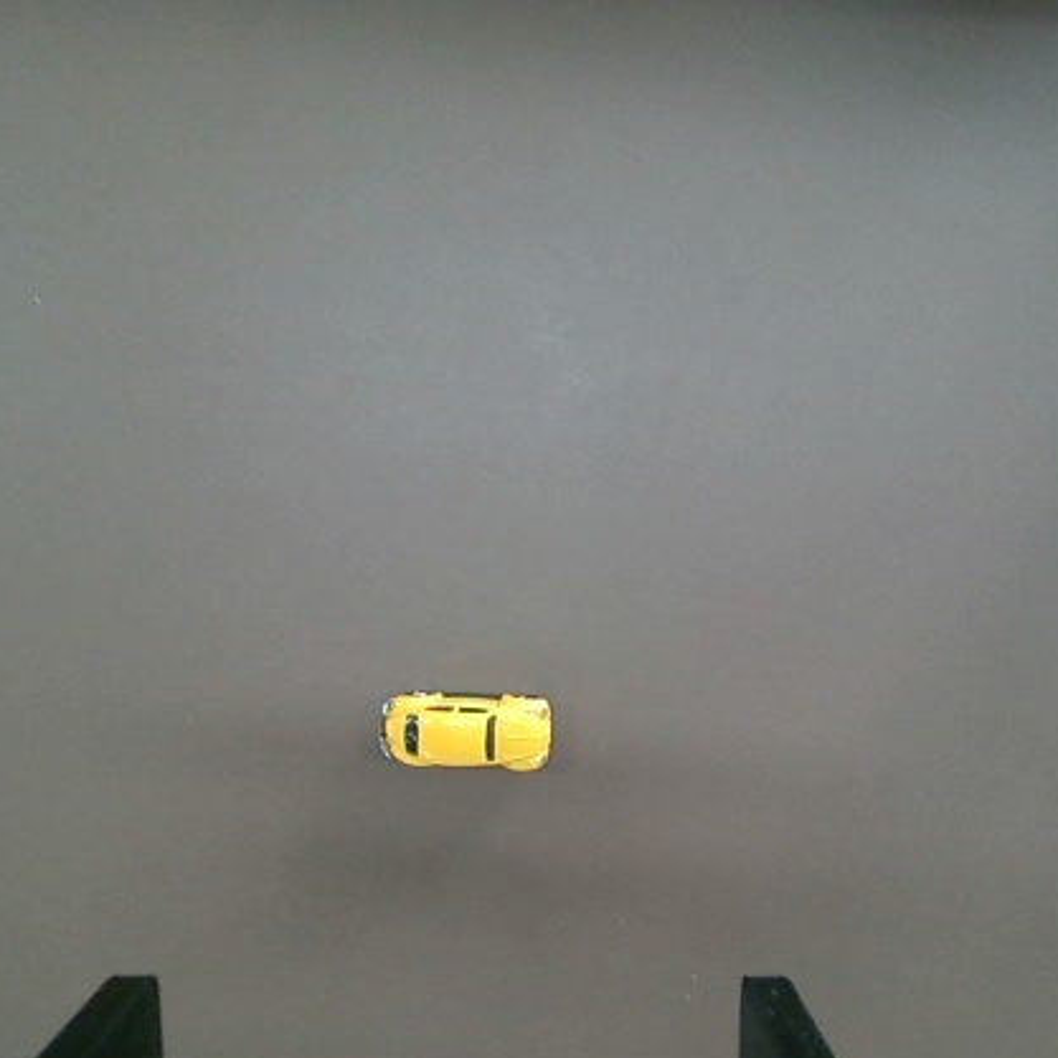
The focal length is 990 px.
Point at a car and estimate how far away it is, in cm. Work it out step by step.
Location: (468, 731)
Edges: (381, 731), (551, 731)
Span in pixels = 551 − 381 = 170 px
Real span ≈ 10.8 cm
Distance = focal length × real span / span in pixels = 990 × 10.8 / 170 = 62.9 cm
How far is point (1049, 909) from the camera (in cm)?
65.4
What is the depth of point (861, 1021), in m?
0.67
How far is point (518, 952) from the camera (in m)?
0.67
